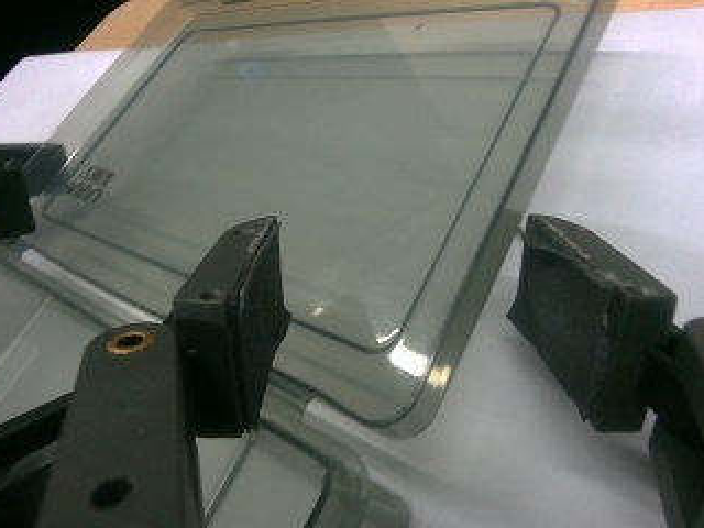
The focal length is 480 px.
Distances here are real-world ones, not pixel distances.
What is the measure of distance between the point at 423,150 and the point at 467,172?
0.020 m

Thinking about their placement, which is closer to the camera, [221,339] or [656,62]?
[221,339]

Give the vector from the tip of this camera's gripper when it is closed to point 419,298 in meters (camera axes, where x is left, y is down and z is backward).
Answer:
(-0.004, 0.000, -0.005)

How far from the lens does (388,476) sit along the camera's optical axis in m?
0.107

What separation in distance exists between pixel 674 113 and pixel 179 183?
0.180 metres

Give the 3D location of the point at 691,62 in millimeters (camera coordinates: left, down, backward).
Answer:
(-93, -55, -127)

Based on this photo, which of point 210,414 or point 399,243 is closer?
point 210,414

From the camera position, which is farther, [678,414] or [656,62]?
[656,62]

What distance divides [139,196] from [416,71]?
5.14 inches

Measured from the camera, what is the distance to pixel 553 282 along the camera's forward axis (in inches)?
3.21

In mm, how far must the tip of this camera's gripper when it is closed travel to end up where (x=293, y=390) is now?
34

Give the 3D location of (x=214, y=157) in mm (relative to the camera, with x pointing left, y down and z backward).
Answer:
(59, -46, -208)

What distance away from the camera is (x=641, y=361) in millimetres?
69

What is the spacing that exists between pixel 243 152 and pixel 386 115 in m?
0.065

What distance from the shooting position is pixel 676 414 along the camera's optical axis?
0.211 ft

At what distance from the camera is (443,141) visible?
0.152 metres

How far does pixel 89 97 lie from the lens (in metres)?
0.313

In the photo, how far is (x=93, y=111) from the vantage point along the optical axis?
0.978 feet

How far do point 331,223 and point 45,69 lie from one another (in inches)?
14.32

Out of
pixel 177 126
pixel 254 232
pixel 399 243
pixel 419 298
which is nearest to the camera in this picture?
pixel 254 232

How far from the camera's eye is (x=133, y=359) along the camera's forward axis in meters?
0.063

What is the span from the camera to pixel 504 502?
0.309ft

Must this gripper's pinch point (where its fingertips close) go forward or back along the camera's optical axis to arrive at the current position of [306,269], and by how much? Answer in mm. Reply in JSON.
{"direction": "forward", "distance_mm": 36}

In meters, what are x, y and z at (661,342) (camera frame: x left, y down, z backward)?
(-0.045, 0.011, -0.068)

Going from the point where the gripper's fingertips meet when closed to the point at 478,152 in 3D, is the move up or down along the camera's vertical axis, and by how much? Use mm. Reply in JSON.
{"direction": "up", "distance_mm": 42}

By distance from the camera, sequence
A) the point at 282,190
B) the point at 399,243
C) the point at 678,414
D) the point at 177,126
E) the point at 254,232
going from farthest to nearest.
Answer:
the point at 177,126 → the point at 282,190 → the point at 399,243 → the point at 254,232 → the point at 678,414

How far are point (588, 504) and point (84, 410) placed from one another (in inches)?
3.42
